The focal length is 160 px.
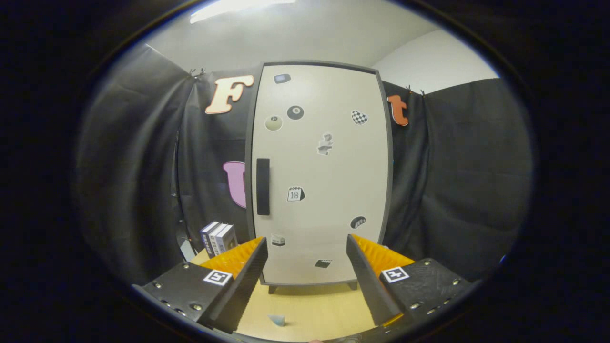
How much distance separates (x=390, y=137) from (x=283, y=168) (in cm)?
29.8

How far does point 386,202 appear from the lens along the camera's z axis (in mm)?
388

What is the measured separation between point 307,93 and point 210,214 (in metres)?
0.873

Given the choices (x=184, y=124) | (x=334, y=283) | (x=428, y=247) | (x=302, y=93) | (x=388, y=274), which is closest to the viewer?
(x=388, y=274)

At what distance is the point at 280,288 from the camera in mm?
500

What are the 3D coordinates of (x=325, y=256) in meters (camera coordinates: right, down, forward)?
(0.048, 0.268, 0.406)

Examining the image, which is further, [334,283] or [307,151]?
[334,283]

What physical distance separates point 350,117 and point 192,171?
880 millimetres

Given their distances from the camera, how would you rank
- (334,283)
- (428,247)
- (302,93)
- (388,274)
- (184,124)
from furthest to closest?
1. (428,247)
2. (184,124)
3. (334,283)
4. (302,93)
5. (388,274)

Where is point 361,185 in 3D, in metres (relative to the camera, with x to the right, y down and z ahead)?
(0.131, 0.023, 0.380)

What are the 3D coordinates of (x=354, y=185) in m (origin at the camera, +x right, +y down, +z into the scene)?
(0.112, 0.021, 0.379)

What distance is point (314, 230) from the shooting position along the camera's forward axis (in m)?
0.390

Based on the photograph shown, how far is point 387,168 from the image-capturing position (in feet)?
1.238

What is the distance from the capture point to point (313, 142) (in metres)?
0.363

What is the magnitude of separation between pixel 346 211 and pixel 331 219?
43 mm

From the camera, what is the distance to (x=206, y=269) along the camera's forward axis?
0.065 meters

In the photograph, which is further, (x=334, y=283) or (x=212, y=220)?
(x=212, y=220)

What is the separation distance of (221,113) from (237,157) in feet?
1.041

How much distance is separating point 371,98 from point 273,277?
27.61 inches

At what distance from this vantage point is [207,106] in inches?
27.18

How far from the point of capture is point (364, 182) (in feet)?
1.244

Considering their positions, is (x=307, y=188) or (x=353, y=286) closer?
(x=307, y=188)

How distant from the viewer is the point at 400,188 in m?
0.931
